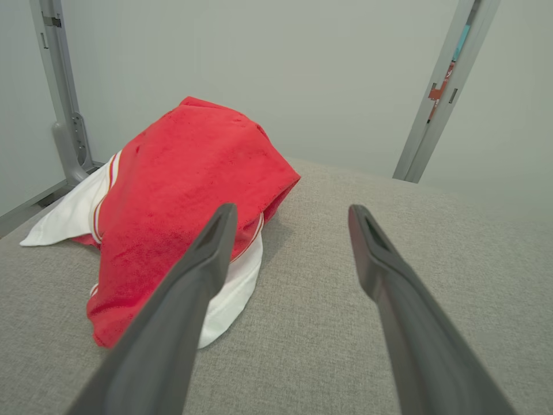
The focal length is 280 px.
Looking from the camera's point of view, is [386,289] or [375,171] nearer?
[386,289]

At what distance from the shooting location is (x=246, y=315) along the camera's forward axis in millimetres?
218

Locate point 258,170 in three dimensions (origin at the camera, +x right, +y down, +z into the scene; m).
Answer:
(-0.014, -0.031, 0.233)

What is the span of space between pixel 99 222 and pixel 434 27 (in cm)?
71.5

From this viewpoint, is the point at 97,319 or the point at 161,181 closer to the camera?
the point at 97,319

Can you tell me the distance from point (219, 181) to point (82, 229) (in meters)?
0.141

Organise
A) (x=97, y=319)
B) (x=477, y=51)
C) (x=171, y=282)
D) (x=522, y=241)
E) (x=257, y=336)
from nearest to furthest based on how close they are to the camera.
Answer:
(x=171, y=282) → (x=97, y=319) → (x=257, y=336) → (x=522, y=241) → (x=477, y=51)

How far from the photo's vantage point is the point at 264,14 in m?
0.620

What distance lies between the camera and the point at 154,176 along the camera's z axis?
0.213 meters

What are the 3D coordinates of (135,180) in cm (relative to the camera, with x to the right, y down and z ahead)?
(-10.6, -2.0, 21.1)

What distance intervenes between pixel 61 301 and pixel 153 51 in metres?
0.711

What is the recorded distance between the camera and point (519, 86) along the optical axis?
0.592m

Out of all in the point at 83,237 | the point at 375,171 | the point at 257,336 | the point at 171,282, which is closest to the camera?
the point at 171,282

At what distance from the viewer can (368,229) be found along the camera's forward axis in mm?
88

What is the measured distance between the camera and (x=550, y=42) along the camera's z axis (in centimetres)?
53.8

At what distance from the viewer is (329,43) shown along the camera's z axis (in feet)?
2.055

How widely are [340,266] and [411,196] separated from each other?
0.694ft

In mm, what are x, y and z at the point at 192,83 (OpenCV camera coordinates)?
(-223, -332, 738)

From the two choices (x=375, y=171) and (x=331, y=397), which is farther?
(x=375, y=171)

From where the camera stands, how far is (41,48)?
63.9 cm

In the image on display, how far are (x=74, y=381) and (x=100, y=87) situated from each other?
863 mm

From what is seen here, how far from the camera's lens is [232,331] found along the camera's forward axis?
0.680 feet

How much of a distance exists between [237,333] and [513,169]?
81.9cm
